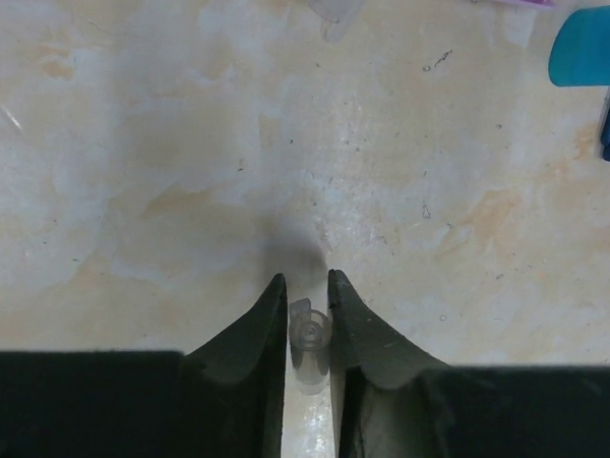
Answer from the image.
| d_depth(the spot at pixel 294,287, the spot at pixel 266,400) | 85 mm |
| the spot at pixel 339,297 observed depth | 119 mm |
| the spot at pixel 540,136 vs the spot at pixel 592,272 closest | the spot at pixel 540,136 |
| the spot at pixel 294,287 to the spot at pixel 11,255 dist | 87 mm |
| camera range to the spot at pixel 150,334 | 147 mm |
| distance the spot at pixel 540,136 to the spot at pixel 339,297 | 105 mm |
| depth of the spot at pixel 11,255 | 129 mm |
